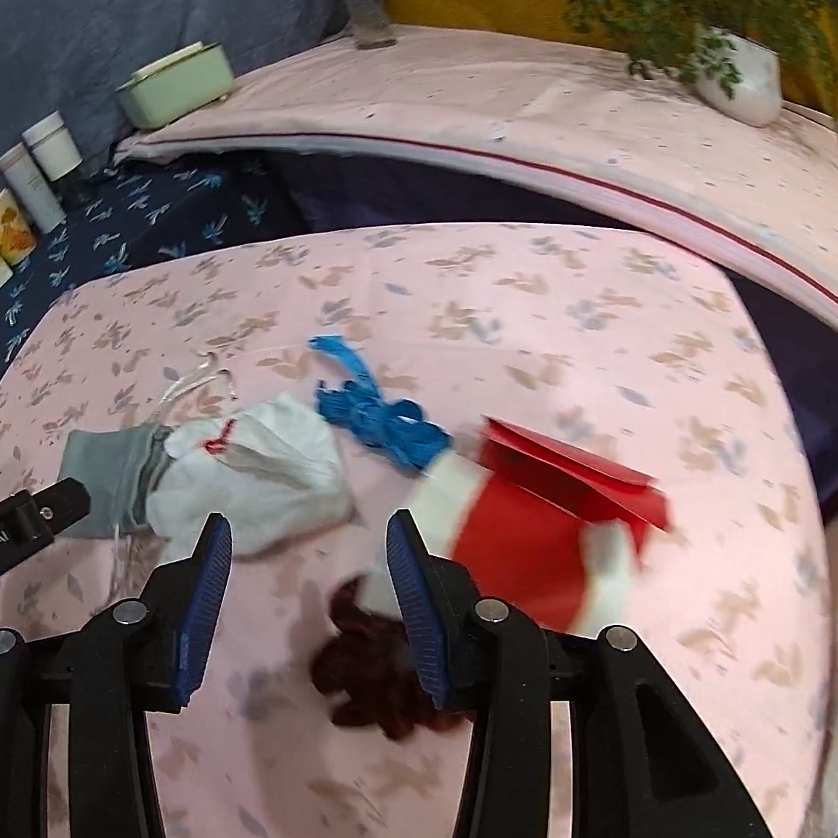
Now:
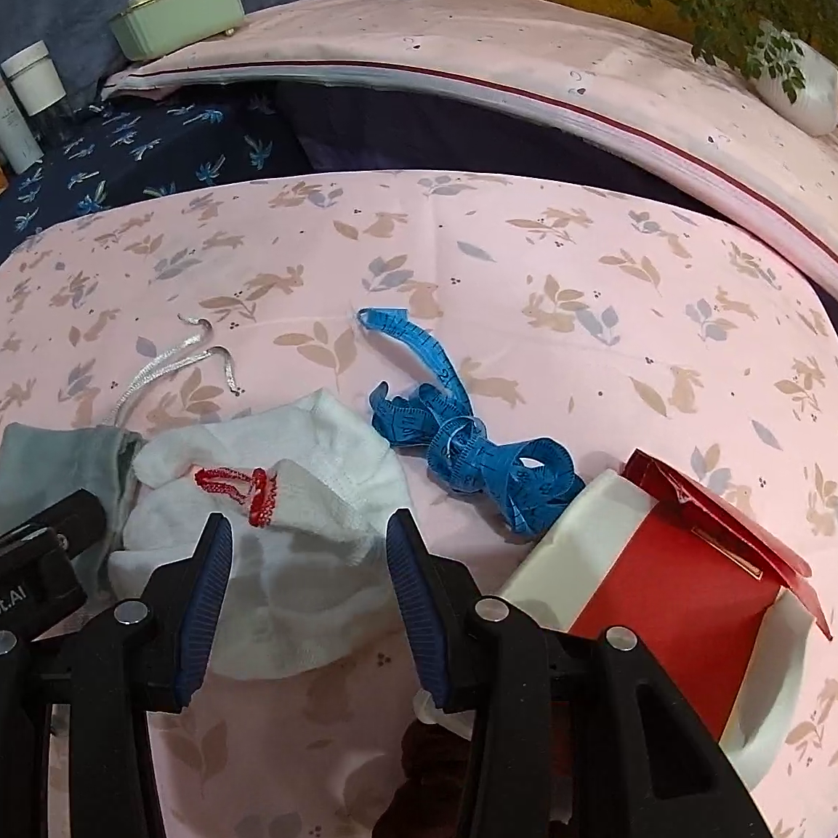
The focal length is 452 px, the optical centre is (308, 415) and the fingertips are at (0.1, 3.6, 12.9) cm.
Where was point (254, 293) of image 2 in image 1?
[243, 332]
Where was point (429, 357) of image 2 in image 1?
[353, 364]
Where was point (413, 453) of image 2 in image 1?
[342, 425]
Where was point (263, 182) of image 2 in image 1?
[252, 246]
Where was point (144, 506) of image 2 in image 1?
[173, 468]
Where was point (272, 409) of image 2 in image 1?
[254, 406]
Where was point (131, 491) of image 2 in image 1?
[165, 460]
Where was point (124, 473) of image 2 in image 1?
[158, 450]
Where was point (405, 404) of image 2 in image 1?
[336, 394]
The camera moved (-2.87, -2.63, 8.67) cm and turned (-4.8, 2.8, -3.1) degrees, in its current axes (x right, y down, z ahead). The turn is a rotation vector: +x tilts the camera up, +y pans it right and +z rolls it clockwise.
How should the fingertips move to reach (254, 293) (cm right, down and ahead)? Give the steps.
Same point in image 1: (243, 332)
Lens distortion: small
Without the rotation = (243, 332) rotated by (4.8, -2.8, 3.1) degrees = (225, 287)
Disparity in x = 225 - 254 = -29 px
Pixels from centre = 225 - 308 = -83 px
Depth = (focal length · move right - pixels from centre · move ahead) / disparity = (452 · (-2.87) - (-83) · 8.67) / (-29) = (-1297.24 - (-719.61)) / (-29) = -577.63 / (-29) = 19.9 cm
Right of the camera ≈ -2.5 cm
Down from the camera ≈ -5.6 cm
Offset = (right, down, depth) - fingertips = (-2.5, -5.6, 19.9) - (0.1, 3.6, 12.9) = (-2.6, -9.2, 7.0) cm
Between the fingers? no
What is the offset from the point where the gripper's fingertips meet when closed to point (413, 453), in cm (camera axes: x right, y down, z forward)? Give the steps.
Same point in image 1: (342, 425)
Lens distortion: small
Without the rotation = (342, 425) rotated by (4.8, -2.8, 3.1) degrees = (320, 388)
Disparity in x = 320 - 413 = -93 px
Pixels from centre = 320 - 308 = 12 px
Depth = (focal length · move right - pixels from centre · move ahead) / disparity = (452 · (-2.87) - 12 · 8.67) / (-93) = (-1297.24 - 104.04) / (-93) = -1401.28 / (-93) = 15.1 cm
Right of the camera = (x - centre x) · depth / focal length = (413 - 308) · 15.1 / 452 = 3.5 cm
Down from the camera = (y - centre y) · depth / focal length = (453 - 415) · 15.1 / 452 = 1.3 cm
Offset = (right, down, depth) - fingertips = (3.5, 1.3, 15.1) - (0.1, 3.6, 12.9) = (3.4, -2.3, 2.2) cm
Between the fingers? no
